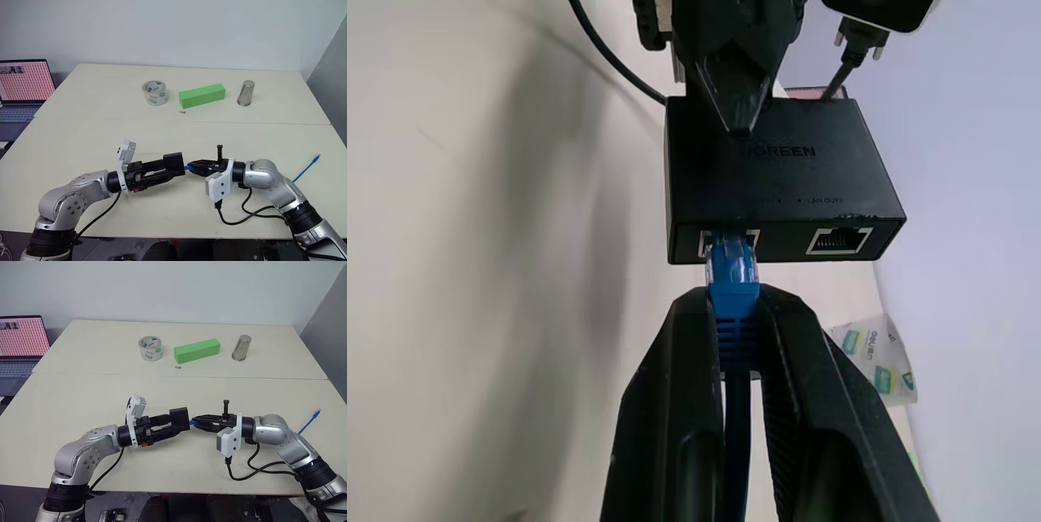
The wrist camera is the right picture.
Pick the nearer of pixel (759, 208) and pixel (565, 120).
pixel (759, 208)
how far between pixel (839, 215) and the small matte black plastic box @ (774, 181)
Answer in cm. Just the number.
2.0
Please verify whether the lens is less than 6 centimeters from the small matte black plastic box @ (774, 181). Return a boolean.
false
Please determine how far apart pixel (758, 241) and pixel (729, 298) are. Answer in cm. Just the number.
3.4
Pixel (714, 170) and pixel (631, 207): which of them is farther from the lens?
pixel (631, 207)
